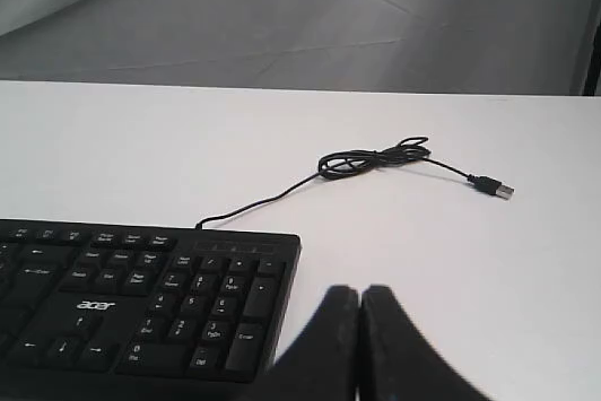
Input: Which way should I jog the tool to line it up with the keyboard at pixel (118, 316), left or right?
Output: left
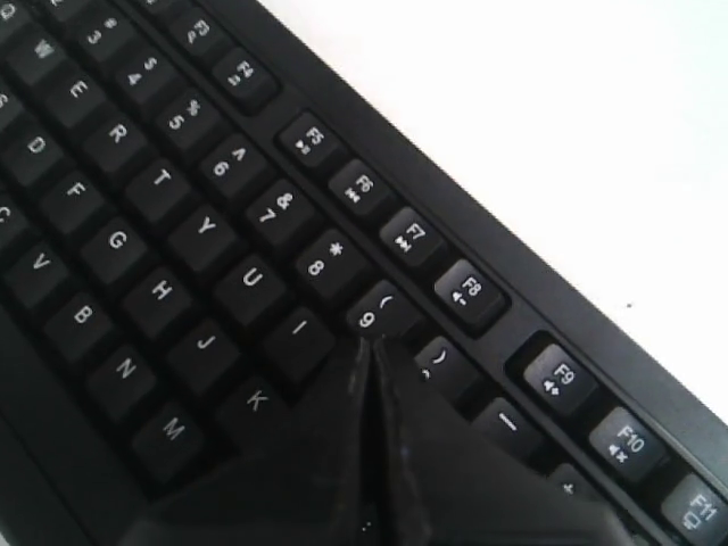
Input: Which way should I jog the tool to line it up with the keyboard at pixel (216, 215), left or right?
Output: left
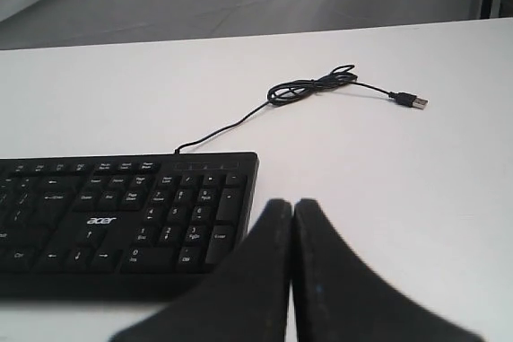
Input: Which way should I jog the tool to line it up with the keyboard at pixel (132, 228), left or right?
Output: left
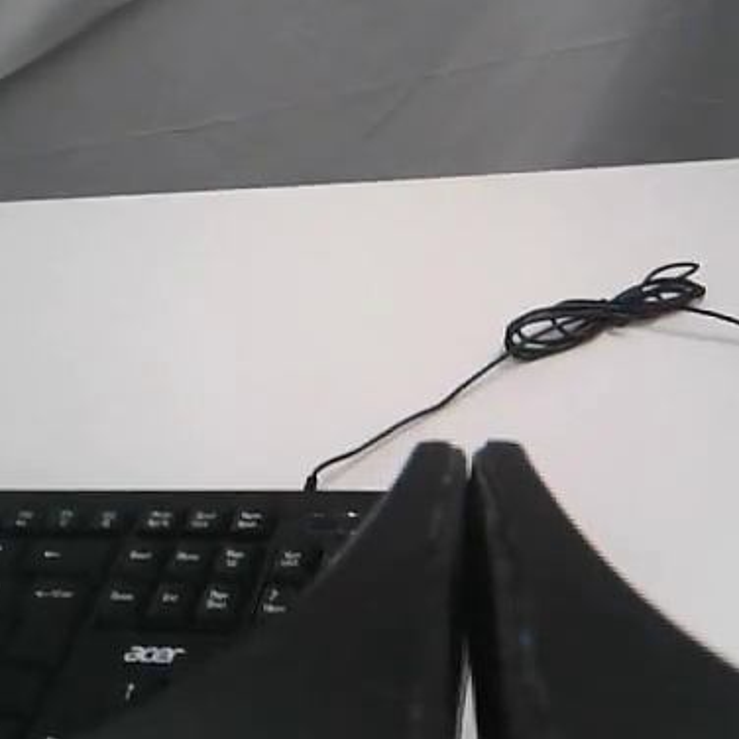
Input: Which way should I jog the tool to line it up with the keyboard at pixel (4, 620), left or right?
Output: left
